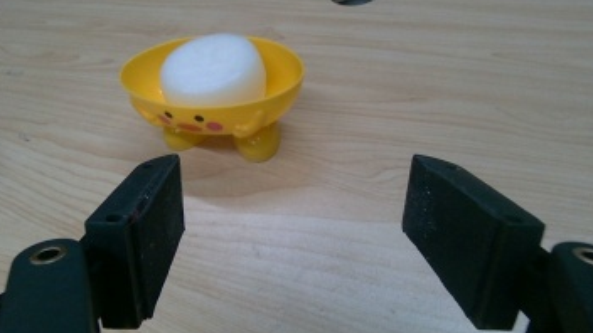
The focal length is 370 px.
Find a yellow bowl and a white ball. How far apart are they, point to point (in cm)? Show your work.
Yellow bowl: at (243, 120), depth: about 21.3 cm
White ball: at (213, 76), depth: about 21.3 cm
Gap across the image: about 3.1 cm
Depth gap = 21.3 - 21.3 = 0.0 cm
Total distance = sqrt(gap across the image^2 + depth gap^2) = sqrt(3.1^2 + 0.0^2) = 3.1 cm
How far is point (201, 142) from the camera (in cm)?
27.1
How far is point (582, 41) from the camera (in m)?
0.28
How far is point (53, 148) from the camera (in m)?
0.30
